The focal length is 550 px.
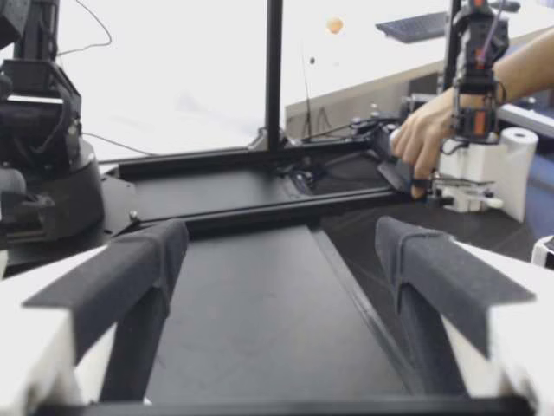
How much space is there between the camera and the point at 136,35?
3.006ft

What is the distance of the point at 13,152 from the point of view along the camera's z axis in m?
0.56

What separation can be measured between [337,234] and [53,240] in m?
0.33

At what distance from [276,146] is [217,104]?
20.0 centimetres

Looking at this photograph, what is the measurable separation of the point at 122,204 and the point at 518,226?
1.649 ft

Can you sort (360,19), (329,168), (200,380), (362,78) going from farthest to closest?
(360,19)
(362,78)
(329,168)
(200,380)

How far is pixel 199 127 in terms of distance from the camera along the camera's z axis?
93.0 centimetres

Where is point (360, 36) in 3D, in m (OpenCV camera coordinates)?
(0.172, -0.438, 1.438)

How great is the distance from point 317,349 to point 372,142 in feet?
1.47

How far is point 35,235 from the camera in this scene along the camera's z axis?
0.58m

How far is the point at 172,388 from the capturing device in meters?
0.47

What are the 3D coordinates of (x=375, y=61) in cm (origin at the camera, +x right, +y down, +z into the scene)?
(18.6, -33.0, 126.8)

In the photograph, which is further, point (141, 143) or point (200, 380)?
point (141, 143)

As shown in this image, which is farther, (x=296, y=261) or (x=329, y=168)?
(x=329, y=168)

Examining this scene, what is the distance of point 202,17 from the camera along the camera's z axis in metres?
0.91

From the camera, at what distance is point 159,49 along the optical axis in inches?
36.68

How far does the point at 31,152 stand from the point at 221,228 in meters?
0.23

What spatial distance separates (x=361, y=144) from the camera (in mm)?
894

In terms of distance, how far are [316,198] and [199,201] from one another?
0.515 ft

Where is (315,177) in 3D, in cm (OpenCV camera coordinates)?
(3.1, -4.1, 82.1)

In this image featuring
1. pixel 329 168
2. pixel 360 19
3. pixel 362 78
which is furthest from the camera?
pixel 360 19

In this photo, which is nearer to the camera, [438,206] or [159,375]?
[159,375]

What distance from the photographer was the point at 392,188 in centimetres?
76.4
